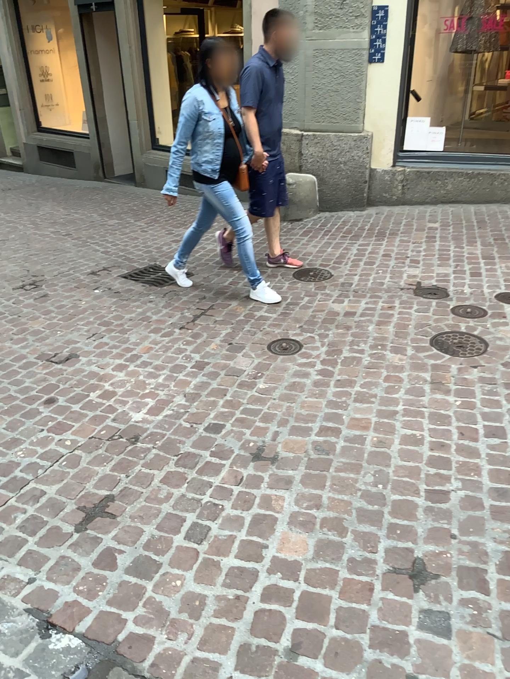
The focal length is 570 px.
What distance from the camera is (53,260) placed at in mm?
4910

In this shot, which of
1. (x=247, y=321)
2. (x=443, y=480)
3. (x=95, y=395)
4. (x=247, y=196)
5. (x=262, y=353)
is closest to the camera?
(x=443, y=480)

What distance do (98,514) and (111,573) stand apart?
11.0 inches

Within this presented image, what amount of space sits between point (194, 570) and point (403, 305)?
2293mm

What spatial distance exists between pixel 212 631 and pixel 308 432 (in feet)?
3.25

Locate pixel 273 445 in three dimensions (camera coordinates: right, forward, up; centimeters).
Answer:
(8, 237, -47)

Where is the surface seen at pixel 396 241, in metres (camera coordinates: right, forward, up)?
(1.19, 4.75, 0.76)

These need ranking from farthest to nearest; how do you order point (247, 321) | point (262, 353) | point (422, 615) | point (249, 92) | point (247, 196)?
point (247, 196) → point (249, 92) → point (247, 321) → point (262, 353) → point (422, 615)

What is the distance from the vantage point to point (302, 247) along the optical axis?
477cm

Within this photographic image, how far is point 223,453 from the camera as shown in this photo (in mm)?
2340

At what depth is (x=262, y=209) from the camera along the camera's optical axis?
13.6 ft

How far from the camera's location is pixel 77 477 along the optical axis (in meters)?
2.23

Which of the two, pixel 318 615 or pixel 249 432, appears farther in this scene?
pixel 249 432

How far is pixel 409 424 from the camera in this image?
2.42 m

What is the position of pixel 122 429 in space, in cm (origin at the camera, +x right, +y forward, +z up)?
(-58, 252, -43)

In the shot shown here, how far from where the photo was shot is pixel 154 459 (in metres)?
2.33

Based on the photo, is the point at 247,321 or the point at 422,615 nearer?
the point at 422,615

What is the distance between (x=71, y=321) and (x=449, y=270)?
2.63 m

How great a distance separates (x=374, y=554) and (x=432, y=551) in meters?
0.18

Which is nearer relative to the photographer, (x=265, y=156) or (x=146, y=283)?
(x=265, y=156)

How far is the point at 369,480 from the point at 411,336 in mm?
1243

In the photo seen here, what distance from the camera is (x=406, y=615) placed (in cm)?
160

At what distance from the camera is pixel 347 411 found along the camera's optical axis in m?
2.55
